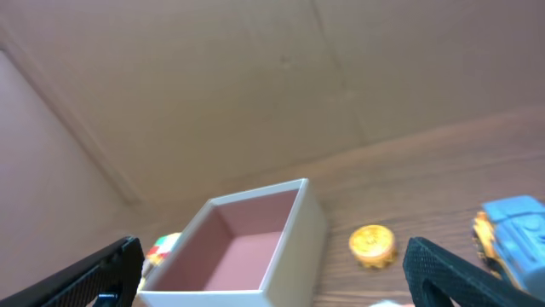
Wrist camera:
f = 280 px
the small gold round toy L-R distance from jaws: Right 12.3 cm
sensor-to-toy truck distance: 23.1 cm
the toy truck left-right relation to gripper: Right
